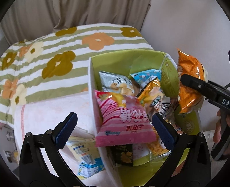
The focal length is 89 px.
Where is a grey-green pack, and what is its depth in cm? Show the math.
Pixel: (116, 83)
Endpoints: (100, 81), (132, 85)
Apparent size = sqrt((132 - 100)^2 + (85 - 81)^2) = 32 px
Physical size: about 8.9 cm
Distance = focal length * physical size / apparent size = 89 * 8.9 / 32 = 24.8 cm
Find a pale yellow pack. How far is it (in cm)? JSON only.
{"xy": [86, 156], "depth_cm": 13.5}
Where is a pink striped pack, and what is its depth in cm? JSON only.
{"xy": [122, 119], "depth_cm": 14.3}
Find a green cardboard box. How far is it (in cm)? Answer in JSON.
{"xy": [113, 60], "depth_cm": 23.7}
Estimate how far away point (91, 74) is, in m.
0.19
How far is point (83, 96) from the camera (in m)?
0.29
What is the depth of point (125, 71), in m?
0.28
